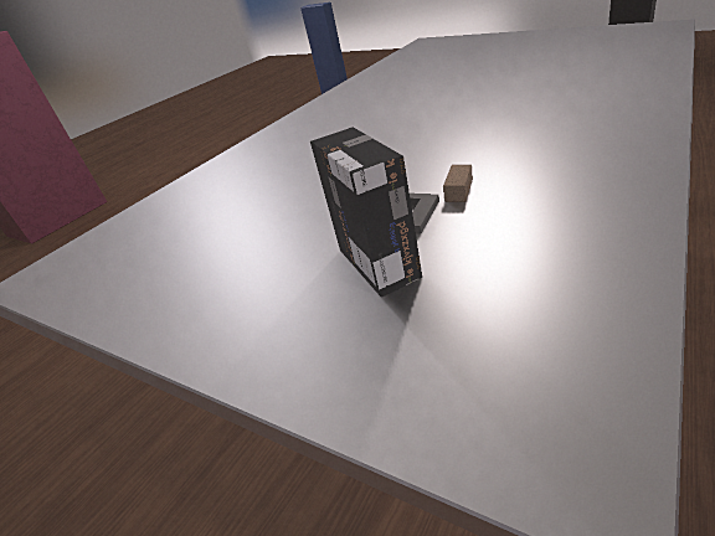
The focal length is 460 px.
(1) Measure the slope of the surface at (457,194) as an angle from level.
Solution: 90 degrees
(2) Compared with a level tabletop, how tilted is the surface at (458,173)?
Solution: 0 degrees
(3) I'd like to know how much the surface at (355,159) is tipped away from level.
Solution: 0 degrees
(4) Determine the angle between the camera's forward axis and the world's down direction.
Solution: 54 degrees
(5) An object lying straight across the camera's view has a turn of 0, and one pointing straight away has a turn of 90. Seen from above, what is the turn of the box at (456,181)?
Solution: 70 degrees
